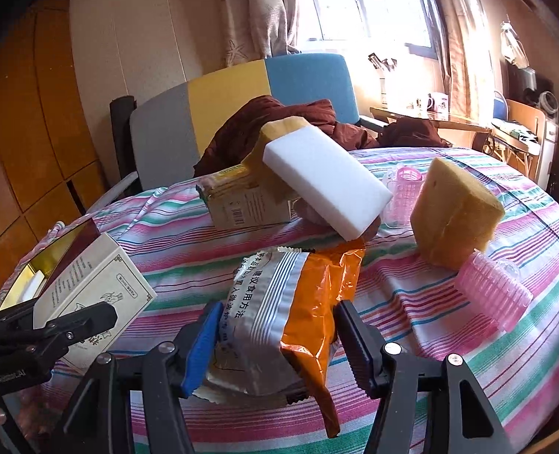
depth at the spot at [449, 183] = 138 mm
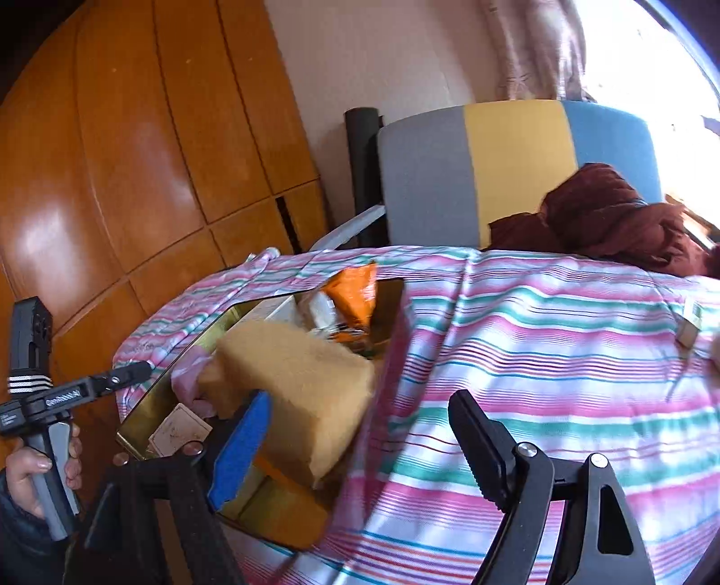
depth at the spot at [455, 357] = 227 mm
